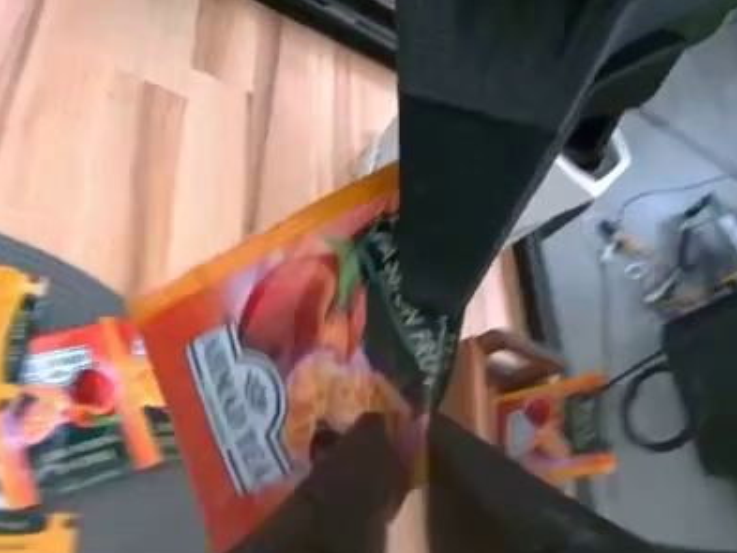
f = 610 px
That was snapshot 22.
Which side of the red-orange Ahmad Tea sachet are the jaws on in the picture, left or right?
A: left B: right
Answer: B
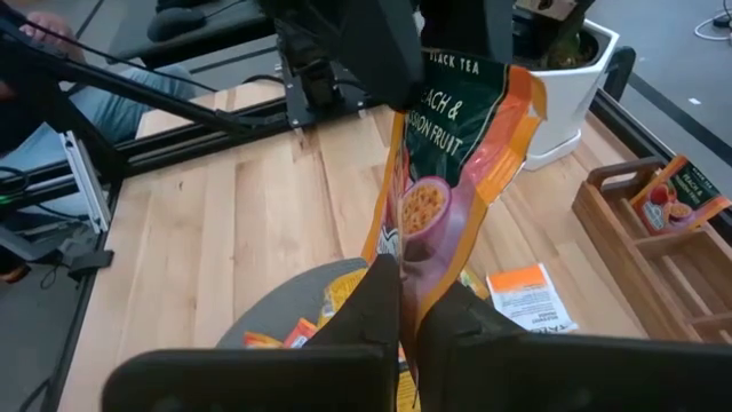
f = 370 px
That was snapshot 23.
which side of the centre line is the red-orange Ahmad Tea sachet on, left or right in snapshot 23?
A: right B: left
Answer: A
